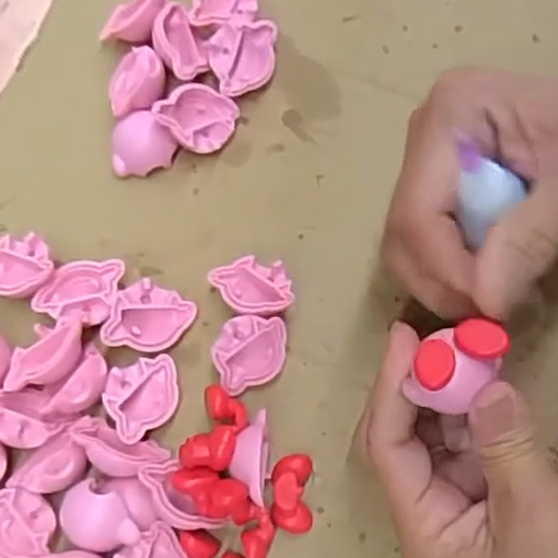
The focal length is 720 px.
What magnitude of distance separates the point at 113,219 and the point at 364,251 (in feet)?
0.370

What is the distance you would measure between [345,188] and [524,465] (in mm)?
160

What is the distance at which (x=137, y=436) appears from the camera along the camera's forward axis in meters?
0.288

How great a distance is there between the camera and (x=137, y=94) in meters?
0.341

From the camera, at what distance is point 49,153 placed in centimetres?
35.3

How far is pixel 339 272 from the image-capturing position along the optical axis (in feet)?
1.059

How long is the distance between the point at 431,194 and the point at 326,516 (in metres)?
0.136

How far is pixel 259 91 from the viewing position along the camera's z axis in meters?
0.355

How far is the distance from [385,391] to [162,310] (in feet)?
0.366

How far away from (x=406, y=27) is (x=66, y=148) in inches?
6.67

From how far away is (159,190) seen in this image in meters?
0.345

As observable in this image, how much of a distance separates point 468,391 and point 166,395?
130 millimetres

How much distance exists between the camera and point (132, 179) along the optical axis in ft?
1.132

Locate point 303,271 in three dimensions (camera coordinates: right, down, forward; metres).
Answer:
(0.012, -0.001, 0.324)

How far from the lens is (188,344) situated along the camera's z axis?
1.037ft

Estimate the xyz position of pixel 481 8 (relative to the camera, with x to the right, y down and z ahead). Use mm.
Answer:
(100, -128, 366)

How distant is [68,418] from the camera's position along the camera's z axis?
0.972 ft

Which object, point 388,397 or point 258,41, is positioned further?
point 258,41

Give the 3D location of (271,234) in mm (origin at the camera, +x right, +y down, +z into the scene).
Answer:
(-2, -18, 330)
